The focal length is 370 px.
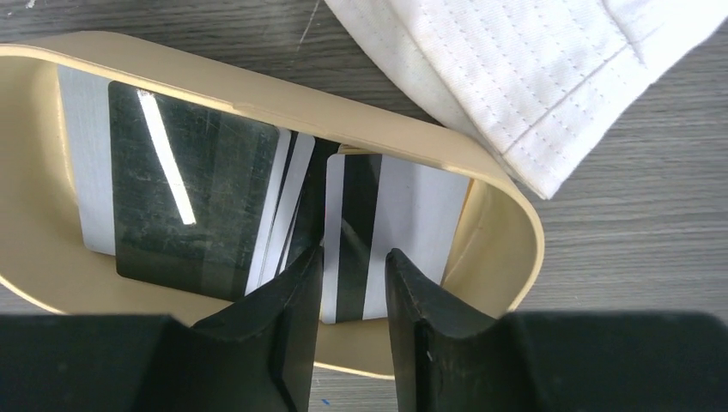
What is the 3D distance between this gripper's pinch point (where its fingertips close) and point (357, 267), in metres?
0.011

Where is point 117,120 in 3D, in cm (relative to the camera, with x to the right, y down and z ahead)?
(-8.7, -3.2, 13.2)

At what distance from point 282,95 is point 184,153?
4.8 cm

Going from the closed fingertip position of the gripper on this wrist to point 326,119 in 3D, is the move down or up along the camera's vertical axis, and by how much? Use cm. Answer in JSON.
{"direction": "up", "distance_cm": 4.5}

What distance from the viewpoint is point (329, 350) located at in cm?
15.8

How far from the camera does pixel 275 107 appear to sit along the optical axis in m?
0.105

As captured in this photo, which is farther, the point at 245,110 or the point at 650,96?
the point at 650,96

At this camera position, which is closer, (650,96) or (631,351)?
(631,351)

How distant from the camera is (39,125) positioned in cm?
13.8

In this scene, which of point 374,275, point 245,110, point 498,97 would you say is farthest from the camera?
point 374,275

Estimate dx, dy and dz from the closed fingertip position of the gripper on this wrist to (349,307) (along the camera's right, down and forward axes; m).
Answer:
(-0.001, 0.025, 0.017)

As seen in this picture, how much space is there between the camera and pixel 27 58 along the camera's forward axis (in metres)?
0.121

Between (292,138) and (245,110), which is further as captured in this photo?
(292,138)

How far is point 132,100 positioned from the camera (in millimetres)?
128

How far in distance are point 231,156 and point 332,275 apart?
63mm

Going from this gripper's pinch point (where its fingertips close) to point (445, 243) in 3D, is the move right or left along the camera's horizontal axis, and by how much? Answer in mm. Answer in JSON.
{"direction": "right", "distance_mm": 39}

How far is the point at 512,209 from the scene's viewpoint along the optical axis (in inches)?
5.33

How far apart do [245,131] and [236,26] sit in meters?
0.035

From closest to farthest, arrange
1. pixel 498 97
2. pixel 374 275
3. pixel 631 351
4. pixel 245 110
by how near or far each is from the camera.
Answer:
pixel 631 351, pixel 245 110, pixel 498 97, pixel 374 275

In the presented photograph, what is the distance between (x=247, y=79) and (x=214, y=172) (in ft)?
0.128

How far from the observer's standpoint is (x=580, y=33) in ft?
0.359

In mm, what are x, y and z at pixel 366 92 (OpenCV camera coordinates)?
(2, -43, 136)

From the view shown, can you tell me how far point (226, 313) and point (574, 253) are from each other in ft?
0.531

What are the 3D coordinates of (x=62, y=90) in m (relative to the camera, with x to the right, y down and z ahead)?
(-0.105, -0.042, 0.129)

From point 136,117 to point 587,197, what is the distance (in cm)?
18.2

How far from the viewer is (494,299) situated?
0.144 m

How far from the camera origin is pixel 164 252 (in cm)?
15.6
